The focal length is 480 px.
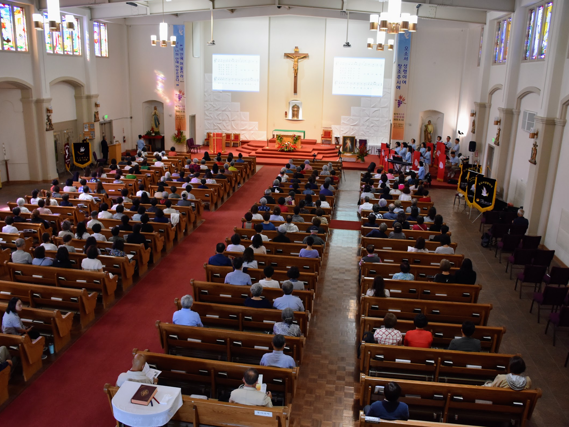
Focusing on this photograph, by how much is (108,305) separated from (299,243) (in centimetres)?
353

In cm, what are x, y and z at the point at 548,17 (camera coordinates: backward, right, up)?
(-1200, 660, 490)

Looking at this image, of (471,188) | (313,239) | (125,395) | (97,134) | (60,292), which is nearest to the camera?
(125,395)

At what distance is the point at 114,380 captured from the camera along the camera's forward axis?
595 cm

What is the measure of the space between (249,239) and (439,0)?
9394mm

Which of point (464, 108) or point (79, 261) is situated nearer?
point (79, 261)

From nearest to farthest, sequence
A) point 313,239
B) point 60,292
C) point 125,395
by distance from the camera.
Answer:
point 125,395
point 60,292
point 313,239

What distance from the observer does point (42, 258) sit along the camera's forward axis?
7474 mm

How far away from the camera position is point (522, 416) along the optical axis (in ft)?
15.9

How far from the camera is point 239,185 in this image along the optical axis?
52.9 ft

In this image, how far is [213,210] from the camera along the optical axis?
13249mm

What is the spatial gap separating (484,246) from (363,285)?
5.34 meters

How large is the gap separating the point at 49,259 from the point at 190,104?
1526 cm

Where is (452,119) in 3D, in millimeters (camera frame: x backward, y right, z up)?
(-20911, 7301, 4100)

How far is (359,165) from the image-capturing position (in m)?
20.4

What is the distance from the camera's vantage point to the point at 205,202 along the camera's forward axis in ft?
43.7

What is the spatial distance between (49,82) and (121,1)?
12.1ft

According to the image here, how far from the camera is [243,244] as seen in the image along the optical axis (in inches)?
352

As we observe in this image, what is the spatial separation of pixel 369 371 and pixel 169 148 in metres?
18.0

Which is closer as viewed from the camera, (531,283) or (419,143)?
(531,283)

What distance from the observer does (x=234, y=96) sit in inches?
897

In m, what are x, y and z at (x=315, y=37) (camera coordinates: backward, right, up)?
(-21.74, 1.42, 7.98)

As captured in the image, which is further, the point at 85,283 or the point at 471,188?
the point at 471,188
